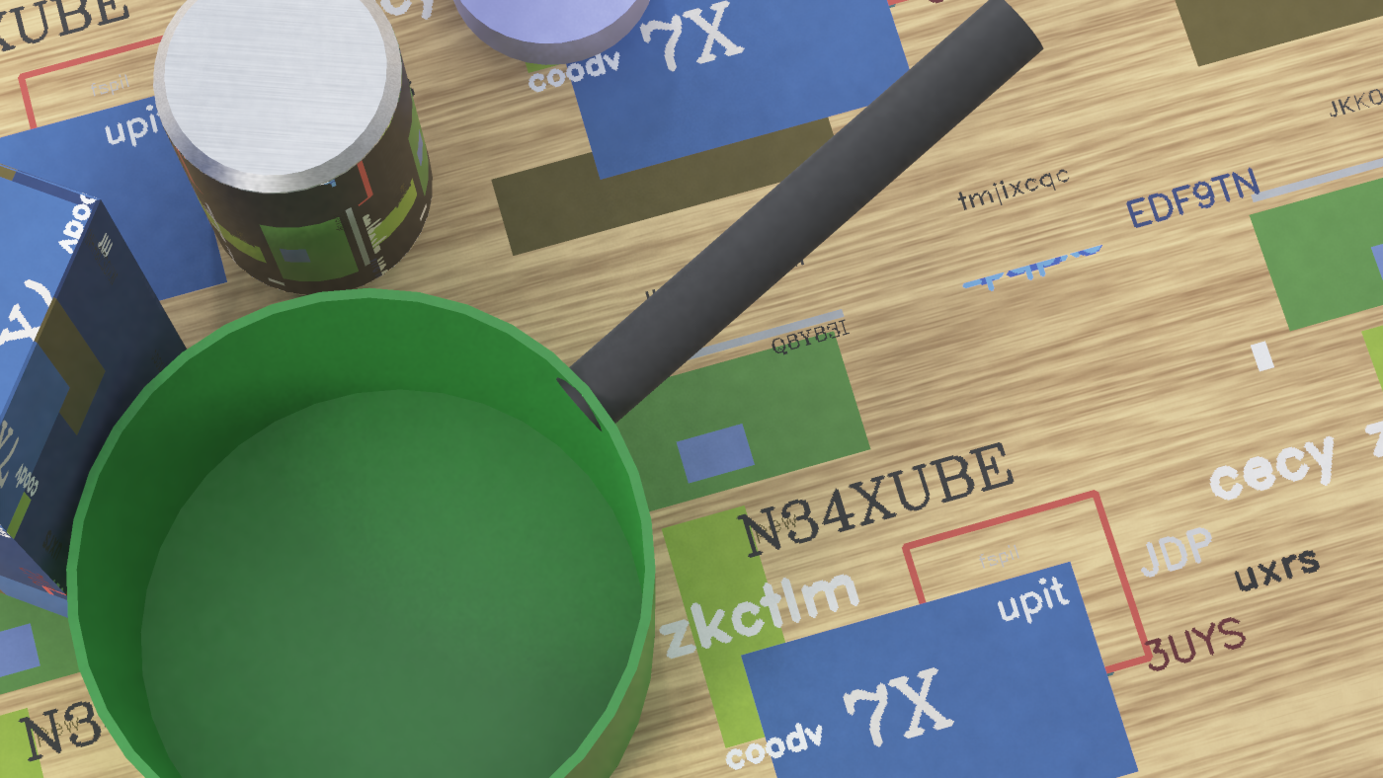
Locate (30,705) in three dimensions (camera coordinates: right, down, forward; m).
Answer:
(-0.208, 0.100, 1.032)

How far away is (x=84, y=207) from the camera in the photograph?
0.884 meters

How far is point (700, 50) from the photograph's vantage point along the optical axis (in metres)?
1.088

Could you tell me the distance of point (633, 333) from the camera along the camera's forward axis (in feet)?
3.149

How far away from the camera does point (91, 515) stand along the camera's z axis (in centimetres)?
95.6

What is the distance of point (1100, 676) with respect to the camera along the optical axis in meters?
1.029

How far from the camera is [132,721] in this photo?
97.8cm

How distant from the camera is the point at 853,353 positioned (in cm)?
105.9

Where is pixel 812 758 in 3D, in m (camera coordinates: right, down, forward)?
(0.038, 0.115, 1.024)

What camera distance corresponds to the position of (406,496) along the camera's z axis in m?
1.044

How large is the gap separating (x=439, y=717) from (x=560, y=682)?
39mm

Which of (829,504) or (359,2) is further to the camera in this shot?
(829,504)

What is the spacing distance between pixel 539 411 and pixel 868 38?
17.5 centimetres

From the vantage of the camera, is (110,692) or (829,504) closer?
(110,692)

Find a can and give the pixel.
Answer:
(296, 136)

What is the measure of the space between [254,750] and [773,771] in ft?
0.532

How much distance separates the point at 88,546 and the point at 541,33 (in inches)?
9.25
